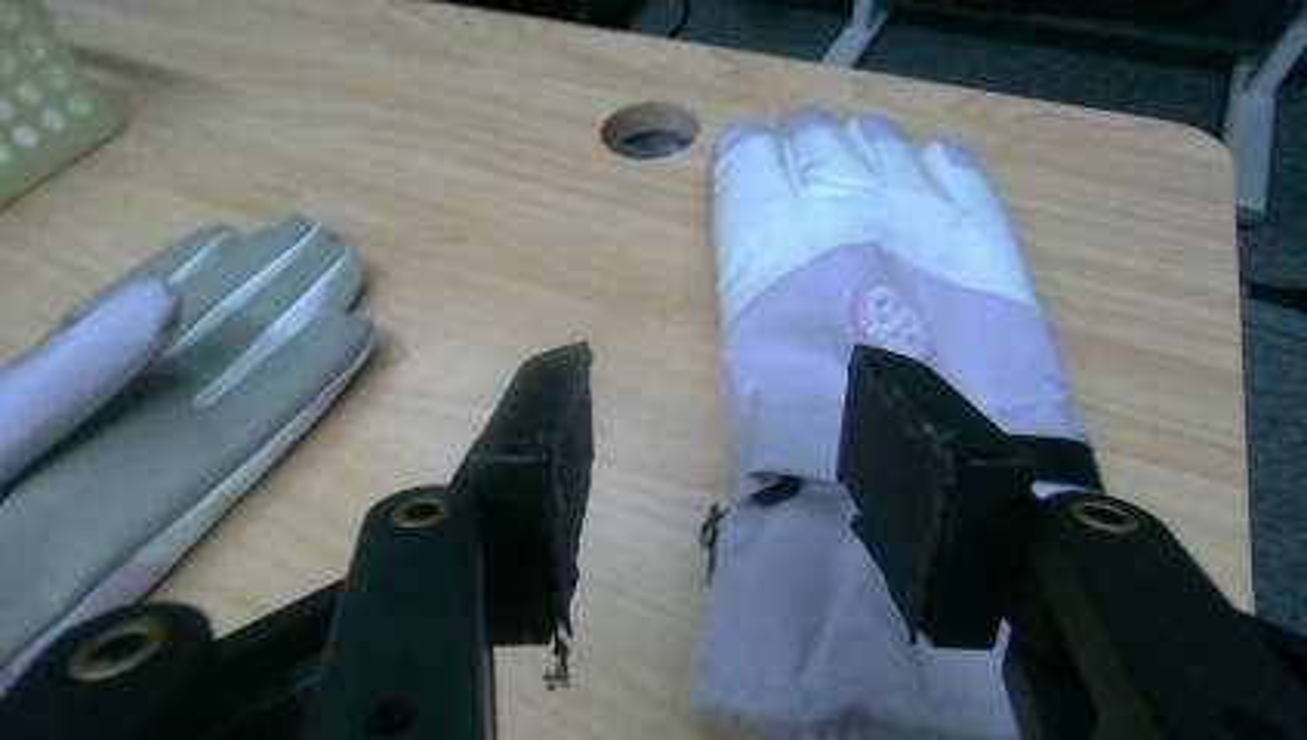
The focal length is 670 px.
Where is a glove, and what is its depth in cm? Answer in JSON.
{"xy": [189, 371], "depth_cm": 22.8}
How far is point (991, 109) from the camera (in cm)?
32.4
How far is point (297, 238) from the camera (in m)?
0.274
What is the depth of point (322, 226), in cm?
30.9
